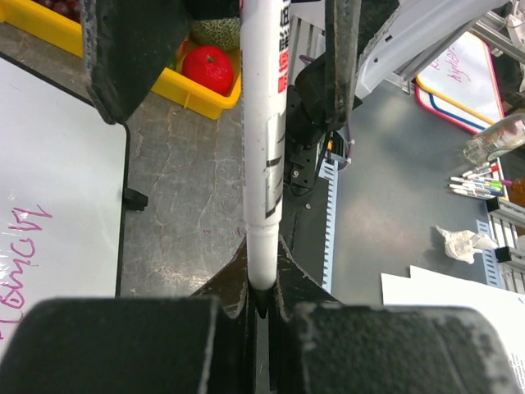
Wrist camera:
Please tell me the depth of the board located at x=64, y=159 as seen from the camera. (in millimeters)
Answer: 321mm
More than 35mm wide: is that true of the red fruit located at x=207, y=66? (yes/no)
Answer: yes
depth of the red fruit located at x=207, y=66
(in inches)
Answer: 17.4in
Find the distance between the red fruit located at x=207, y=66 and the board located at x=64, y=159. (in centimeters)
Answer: 22.3cm
